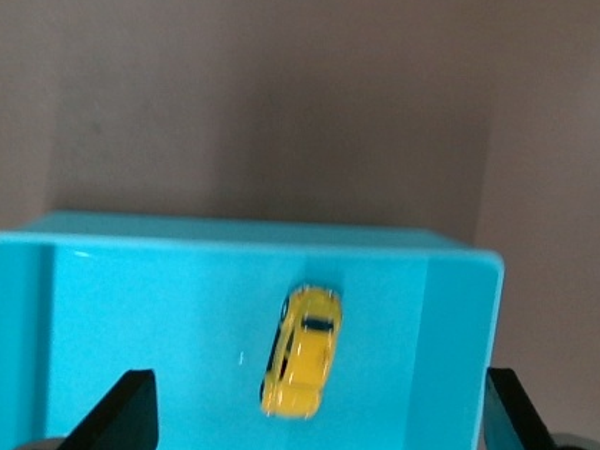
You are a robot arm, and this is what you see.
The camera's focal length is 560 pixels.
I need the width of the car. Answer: about 0.050 m
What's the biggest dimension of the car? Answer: about 0.100 m
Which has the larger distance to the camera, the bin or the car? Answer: the car
